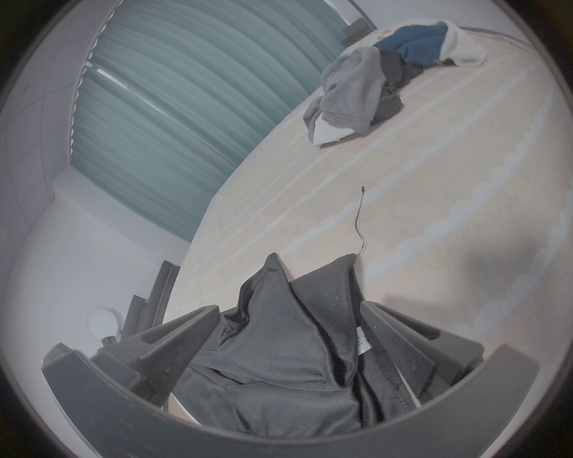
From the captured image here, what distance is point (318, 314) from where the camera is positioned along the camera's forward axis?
0.433ft

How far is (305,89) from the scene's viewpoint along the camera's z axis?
1048 millimetres

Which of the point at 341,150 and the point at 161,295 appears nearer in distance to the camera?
the point at 341,150

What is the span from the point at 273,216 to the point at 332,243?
6.15 inches

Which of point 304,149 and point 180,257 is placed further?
point 180,257

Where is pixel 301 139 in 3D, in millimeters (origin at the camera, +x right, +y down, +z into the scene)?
(47, -275, 432)

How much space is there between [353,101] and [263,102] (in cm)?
133.2

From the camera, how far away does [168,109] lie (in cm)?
101.0

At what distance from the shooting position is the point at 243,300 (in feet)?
0.701

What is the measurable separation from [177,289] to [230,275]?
706 mm

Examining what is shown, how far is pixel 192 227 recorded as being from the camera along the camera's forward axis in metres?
2.168

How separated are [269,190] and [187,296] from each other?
0.514m

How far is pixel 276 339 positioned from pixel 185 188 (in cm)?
206.2

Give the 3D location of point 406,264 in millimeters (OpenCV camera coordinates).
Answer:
(96, 29, 103)

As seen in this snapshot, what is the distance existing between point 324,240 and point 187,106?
1716 mm

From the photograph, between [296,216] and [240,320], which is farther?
[296,216]

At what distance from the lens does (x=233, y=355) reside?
0.578 feet

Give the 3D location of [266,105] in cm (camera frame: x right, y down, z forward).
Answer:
(-16.9, -108.4, 112.7)

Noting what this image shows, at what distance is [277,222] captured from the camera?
0.277m

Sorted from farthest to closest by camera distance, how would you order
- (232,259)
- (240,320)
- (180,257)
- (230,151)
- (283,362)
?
(180,257) > (230,151) > (232,259) > (240,320) > (283,362)

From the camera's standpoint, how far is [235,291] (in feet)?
0.874

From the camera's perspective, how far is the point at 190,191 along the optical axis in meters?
1.726

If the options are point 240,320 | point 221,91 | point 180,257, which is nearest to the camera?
point 240,320
